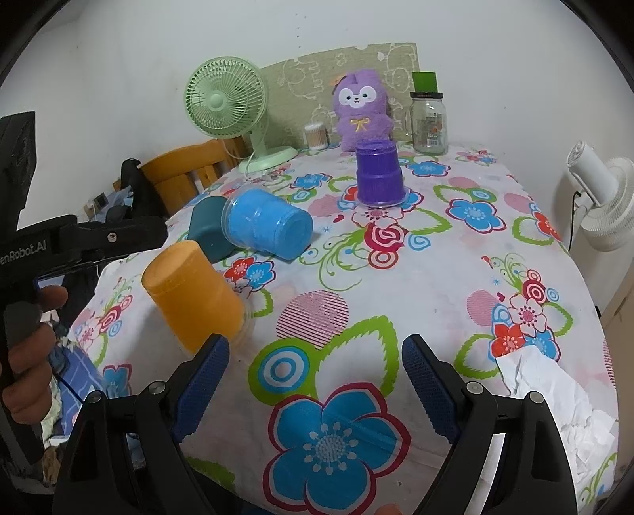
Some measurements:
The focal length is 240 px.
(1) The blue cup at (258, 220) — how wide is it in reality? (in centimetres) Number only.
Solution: 5.9
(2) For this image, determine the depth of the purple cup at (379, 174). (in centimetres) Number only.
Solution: 27.3
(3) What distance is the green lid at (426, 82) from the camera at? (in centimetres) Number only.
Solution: 34.0
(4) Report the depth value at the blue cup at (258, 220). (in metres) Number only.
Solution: 0.233
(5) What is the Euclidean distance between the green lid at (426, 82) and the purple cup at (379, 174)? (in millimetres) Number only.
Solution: 303
